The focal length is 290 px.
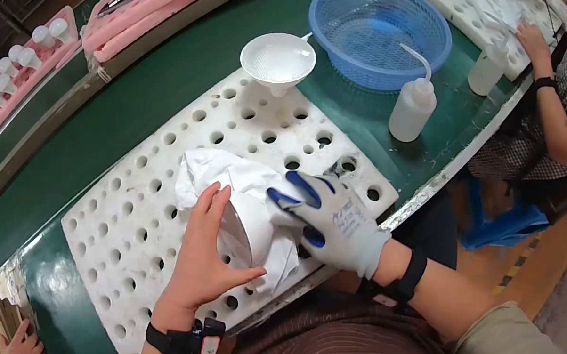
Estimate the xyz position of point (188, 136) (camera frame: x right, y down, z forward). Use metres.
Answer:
(-0.169, -0.074, 0.497)

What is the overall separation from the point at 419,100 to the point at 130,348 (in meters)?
0.624

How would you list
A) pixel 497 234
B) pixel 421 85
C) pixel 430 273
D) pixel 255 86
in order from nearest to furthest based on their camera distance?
pixel 430 273 → pixel 421 85 → pixel 255 86 → pixel 497 234

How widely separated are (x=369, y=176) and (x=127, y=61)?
605 mm

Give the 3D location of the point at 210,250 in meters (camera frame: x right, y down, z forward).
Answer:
(-0.085, 0.088, 0.330)

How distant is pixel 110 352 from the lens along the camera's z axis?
41.9 centimetres

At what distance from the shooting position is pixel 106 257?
439 mm

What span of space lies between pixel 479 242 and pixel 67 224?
54.35 inches

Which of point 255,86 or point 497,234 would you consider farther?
point 497,234

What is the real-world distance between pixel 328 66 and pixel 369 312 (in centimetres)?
46.8

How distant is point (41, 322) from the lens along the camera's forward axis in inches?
17.25

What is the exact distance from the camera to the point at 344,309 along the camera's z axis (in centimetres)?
45.0

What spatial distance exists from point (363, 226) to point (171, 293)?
0.831 ft

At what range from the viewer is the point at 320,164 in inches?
17.96

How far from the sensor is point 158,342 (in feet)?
0.932

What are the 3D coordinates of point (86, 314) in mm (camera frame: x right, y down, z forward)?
(-392, 287, 440)

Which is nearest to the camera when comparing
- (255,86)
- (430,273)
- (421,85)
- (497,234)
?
(430,273)

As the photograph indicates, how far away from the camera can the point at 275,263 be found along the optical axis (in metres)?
0.391

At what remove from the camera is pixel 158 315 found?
0.303 metres

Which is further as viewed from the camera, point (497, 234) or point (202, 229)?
point (497, 234)

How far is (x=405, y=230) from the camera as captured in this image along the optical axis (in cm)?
47.7

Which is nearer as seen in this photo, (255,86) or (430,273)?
(430,273)

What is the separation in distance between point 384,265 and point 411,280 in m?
0.043
